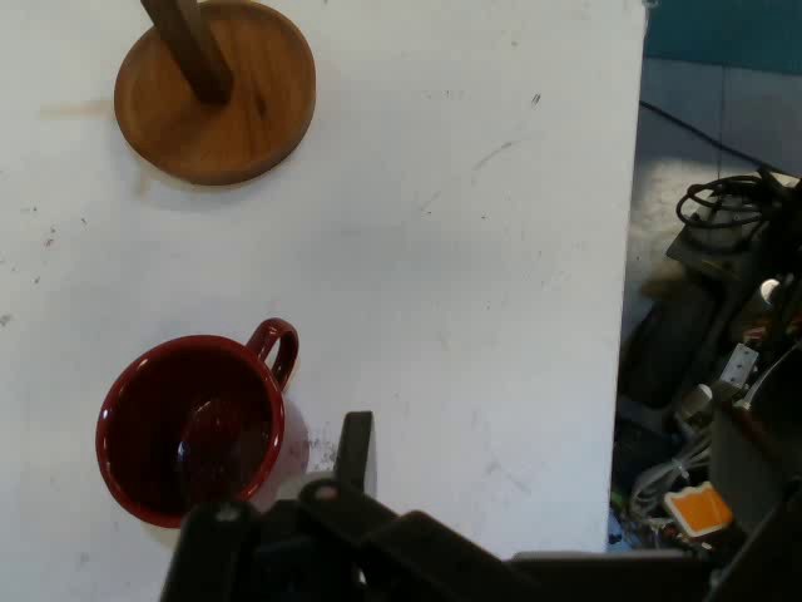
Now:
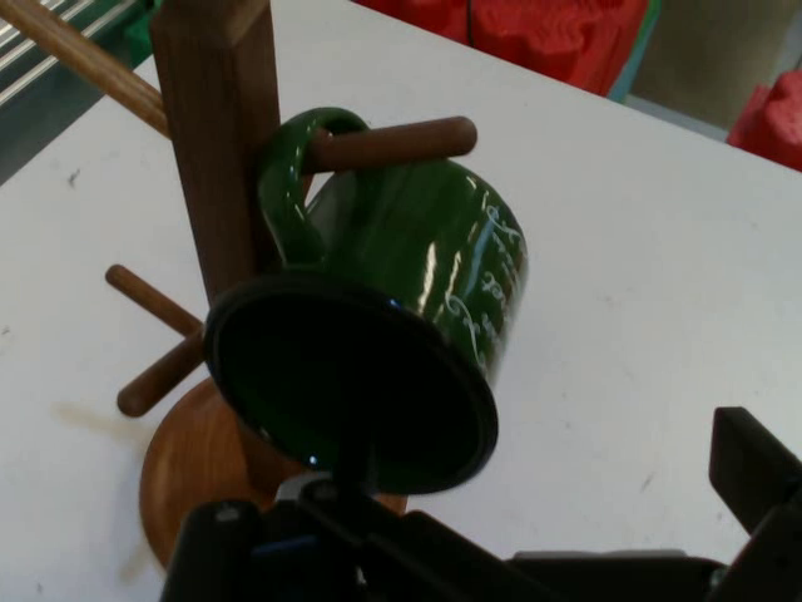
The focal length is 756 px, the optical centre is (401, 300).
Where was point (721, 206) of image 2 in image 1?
out of view
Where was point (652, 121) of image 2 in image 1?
out of view
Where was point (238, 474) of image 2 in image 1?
[187, 98]
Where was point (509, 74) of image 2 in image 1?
out of view
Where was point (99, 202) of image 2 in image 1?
out of view
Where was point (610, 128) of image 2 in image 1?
out of view
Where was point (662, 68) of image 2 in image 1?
out of view
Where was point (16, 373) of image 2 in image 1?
out of view
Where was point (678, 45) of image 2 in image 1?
out of view
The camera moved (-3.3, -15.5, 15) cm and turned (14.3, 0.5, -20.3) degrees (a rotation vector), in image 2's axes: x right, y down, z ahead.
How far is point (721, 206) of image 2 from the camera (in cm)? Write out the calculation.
In image 1: out of view, so can't triangulate
Depth by eye ≈ 60.4 cm
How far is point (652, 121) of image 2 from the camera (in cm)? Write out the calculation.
In image 1: out of view, so can't triangulate
Depth by eye ≈ 65.9 cm
